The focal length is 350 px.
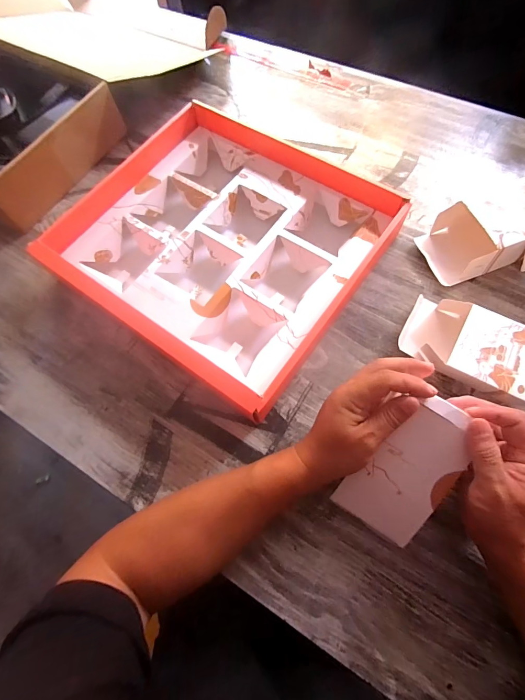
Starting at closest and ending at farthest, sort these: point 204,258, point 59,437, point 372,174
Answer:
point 59,437, point 204,258, point 372,174

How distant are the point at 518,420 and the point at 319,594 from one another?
25.6 centimetres

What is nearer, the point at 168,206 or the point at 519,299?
the point at 519,299

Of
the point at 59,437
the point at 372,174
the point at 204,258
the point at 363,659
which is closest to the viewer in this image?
the point at 363,659

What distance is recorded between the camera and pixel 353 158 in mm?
571

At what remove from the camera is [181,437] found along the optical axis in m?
0.427

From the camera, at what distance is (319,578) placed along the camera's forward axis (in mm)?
362

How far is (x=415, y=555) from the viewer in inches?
14.13

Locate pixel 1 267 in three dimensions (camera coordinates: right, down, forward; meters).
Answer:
(-0.388, -0.122, 0.541)

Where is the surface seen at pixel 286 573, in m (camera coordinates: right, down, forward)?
(0.025, 0.232, 0.365)

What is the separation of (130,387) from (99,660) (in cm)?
27.3

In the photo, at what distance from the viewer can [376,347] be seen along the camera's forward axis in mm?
445

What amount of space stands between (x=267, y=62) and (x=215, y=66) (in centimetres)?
10.0

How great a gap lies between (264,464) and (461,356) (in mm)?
243

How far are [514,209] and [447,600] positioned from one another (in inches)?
18.09

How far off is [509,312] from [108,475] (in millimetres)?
535

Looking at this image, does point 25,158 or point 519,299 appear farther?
point 25,158

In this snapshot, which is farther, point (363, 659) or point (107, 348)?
point (107, 348)

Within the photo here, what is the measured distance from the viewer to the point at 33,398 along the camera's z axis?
18.06 inches

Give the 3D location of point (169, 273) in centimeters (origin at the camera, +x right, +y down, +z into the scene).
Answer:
(-12.5, -10.3, 48.3)

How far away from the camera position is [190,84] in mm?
680

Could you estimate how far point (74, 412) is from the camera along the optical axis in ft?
1.463

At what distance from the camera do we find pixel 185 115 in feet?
1.793
